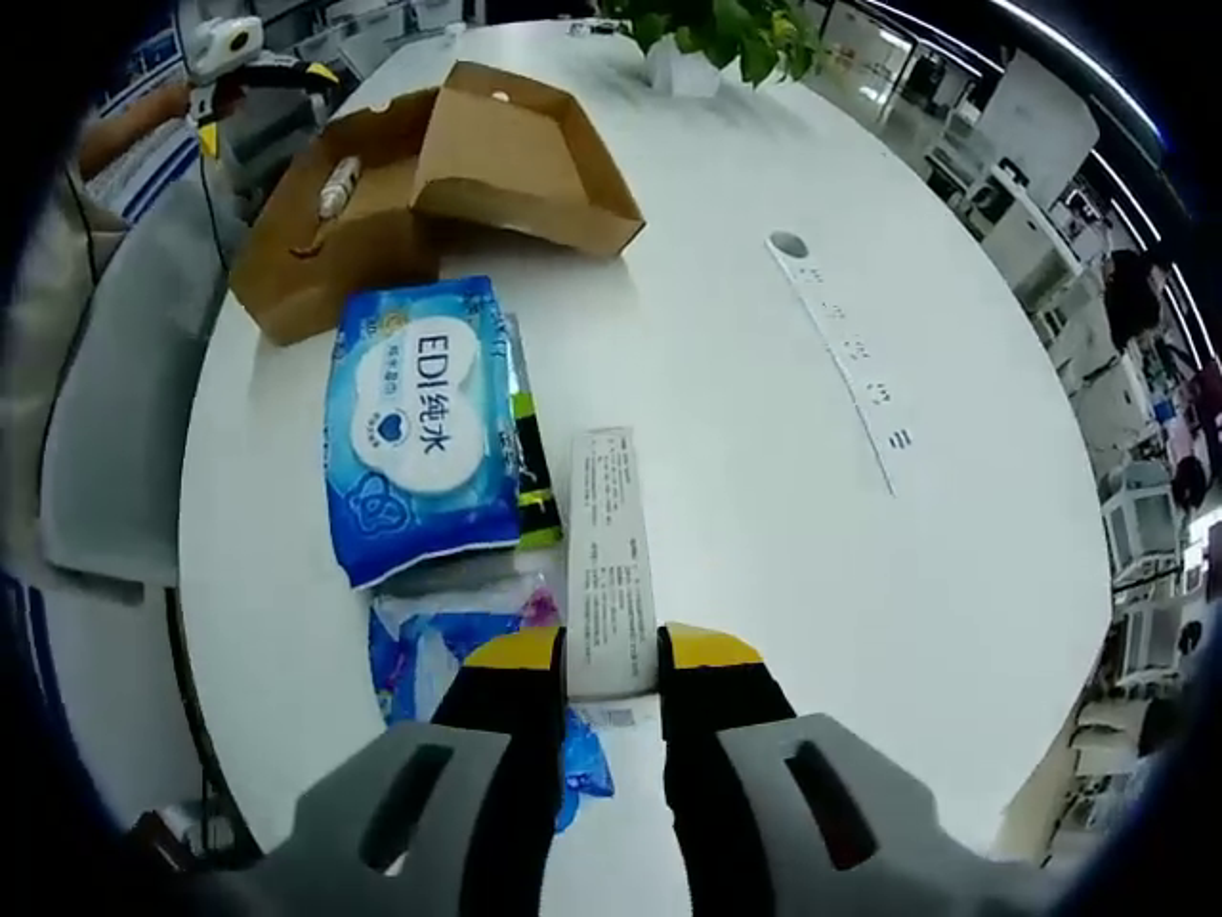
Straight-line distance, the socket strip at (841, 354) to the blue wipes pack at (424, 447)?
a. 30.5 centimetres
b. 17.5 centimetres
a. 30.5 centimetres
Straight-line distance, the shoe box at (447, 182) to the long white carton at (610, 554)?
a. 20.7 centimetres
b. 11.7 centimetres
a. 20.7 centimetres
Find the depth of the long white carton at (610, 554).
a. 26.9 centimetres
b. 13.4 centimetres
b. 13.4 centimetres
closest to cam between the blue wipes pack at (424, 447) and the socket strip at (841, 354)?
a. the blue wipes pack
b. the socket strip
a. the blue wipes pack
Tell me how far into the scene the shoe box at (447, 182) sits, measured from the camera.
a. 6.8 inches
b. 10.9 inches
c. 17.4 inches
a. 6.8 inches
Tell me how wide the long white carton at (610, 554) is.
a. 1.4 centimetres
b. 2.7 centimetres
b. 2.7 centimetres
